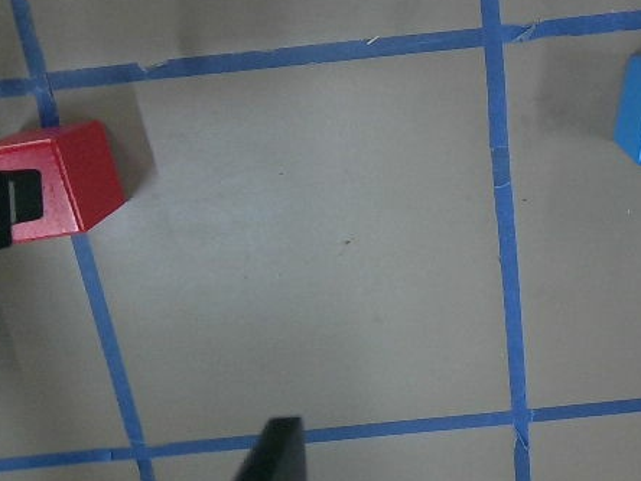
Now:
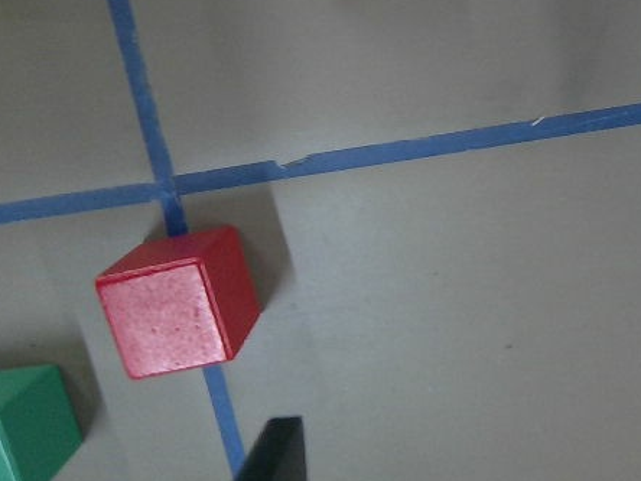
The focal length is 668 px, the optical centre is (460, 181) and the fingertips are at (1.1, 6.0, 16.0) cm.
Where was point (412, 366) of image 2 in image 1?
[261, 255]
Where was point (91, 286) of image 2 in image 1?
out of view
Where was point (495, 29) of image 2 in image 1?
out of view
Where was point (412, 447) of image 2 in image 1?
[261, 328]
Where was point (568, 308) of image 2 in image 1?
[399, 210]
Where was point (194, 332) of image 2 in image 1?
[50, 205]
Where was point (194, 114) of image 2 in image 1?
[64, 17]
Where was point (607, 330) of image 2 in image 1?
[433, 232]
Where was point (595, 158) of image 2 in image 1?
[423, 76]
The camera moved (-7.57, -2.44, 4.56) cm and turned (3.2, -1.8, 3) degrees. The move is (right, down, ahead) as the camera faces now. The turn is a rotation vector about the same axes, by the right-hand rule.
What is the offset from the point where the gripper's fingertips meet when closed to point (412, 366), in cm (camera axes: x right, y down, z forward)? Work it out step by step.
Same point in image 1: (261, 255)
Lens distortion: small
With the camera's turn undone = (261, 255) rotated by (-3.2, 1.8, -3) degrees = (287, 302)
Disparity in x = 287 - 412 = -125 px
Pixels from centre = 287 - 460 = -173 px
Depth = (focal length × move right - pixels from centre × move ahead) / disparity = (668 × (-7.57) - (-173) × 4.56) / (-125) = (-5056.76 - (-788.88)) / (-125) = -4267.88 / (-125) = 34.1 cm
Right of the camera = (x - centre x) × depth / focal length = (412 - 460) × 34.1 / 668 = -2.5 cm
Down from the camera = (y - centre y) × depth / focal length = (366 - 181) × 34.1 / 668 = 9.4 cm
From the fingertips = (right, down, depth) - fingertips = (-2.5, 9.4, 34.1) - (1.1, 6.0, 16.0) = (-3.6, 3.4, 18.1) cm
Between the fingers? no
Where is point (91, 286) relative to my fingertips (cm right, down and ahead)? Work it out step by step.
Same point in image 1: out of view, so can't triangulate
Depth ≈ 33.5 cm
Right of the camera = (x - centre x) × depth / focal length = (91 - 460) × 33.5 / 668 = -18.5 cm
Down from the camera = (y - centre y) × depth / focal length = (286 - 181) × 33.5 / 668 = 5.3 cm
From the fingertips = (right, down, depth) - fingertips = (-18.5, 5.3, 33.5) - (1.1, 6.0, 16.0) = (-19.6, -0.7, 17.5) cm
Between the fingers? no
